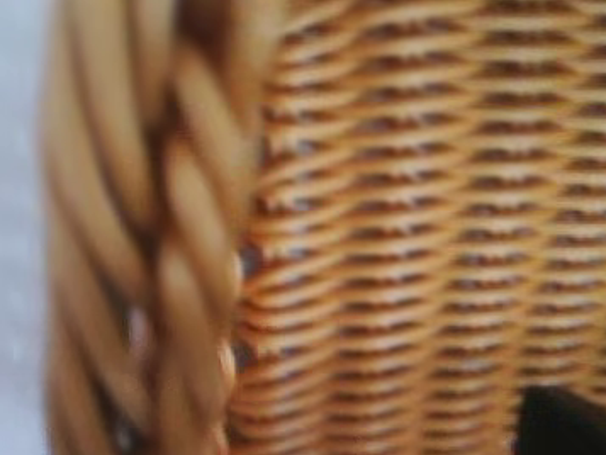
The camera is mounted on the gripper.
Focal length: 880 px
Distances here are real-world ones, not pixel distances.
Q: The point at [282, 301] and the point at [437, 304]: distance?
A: Roughly 3.3 cm
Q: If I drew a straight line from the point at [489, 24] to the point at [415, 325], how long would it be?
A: Roughly 5.9 cm
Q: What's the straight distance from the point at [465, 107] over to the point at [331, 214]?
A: Roughly 3.1 cm
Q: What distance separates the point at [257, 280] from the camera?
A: Roughly 15.9 cm
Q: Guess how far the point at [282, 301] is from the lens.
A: Roughly 16.2 cm
